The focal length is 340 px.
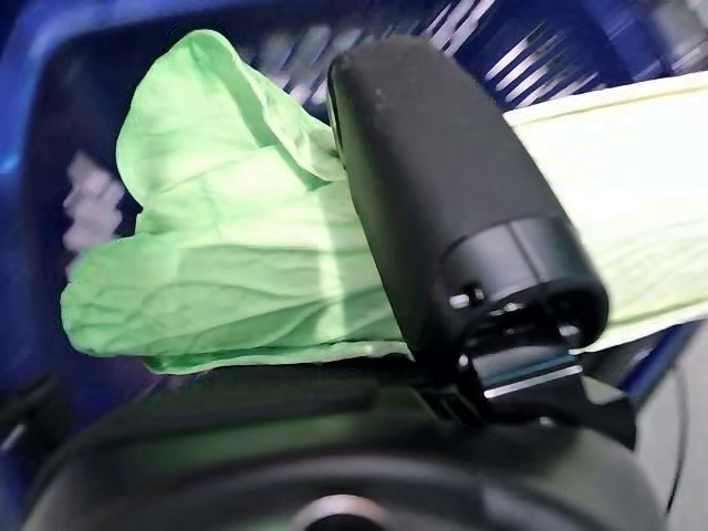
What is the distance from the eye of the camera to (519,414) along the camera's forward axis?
0.170 feet
